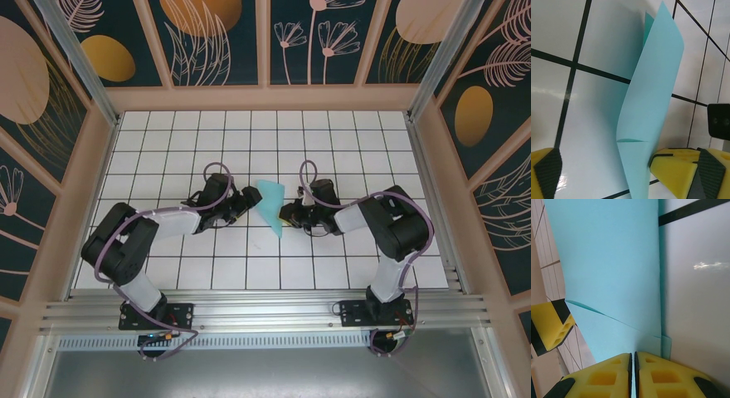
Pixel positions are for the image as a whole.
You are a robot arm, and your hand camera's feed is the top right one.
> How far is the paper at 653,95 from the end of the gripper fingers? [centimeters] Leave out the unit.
7.5
